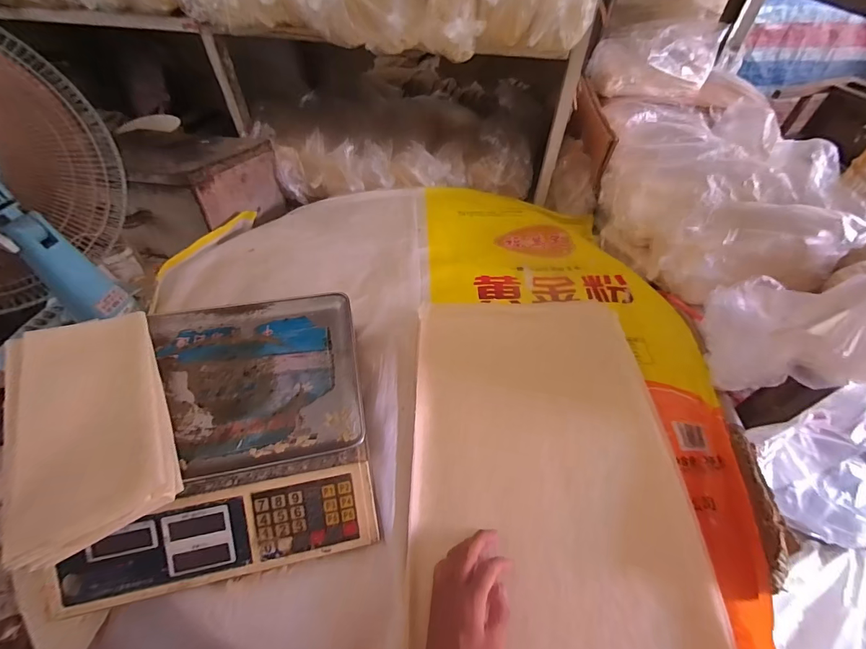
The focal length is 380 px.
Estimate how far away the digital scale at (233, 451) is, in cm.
45.7
